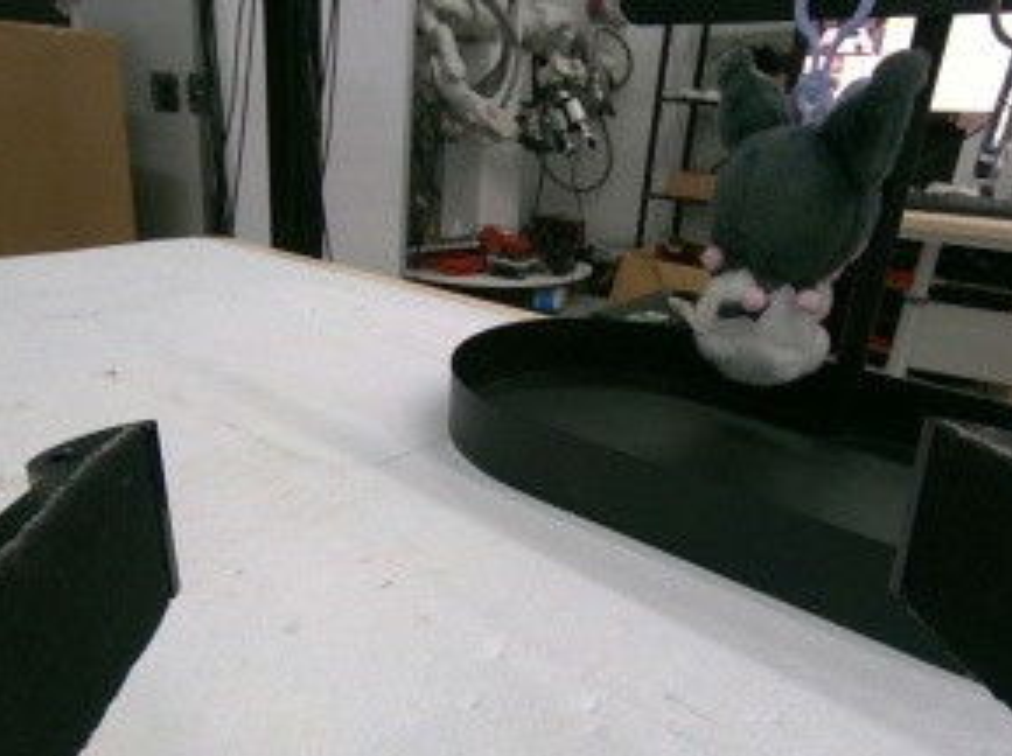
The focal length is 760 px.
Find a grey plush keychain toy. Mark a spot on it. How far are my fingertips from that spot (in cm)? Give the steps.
Where the fingertips would meet: at (512, 463), depth ~ 11.2 cm
Grey plush keychain toy: at (793, 204), depth ~ 28.0 cm
Forward = object depth - fingertip depth = 28.0 - 11.2 = 16.8 cm
Right of the fingertips ~ 11.7 cm
Down from the fingertips ~ -8.6 cm
Total distance = sqrt(forward**2 + right**2 + down**2) = sqrt(16.8**2 + 11.7**2 + (-8.6)**2) = 22.2 cm
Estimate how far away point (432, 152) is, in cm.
312.0
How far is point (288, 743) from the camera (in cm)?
16.9
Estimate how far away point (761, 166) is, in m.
0.288
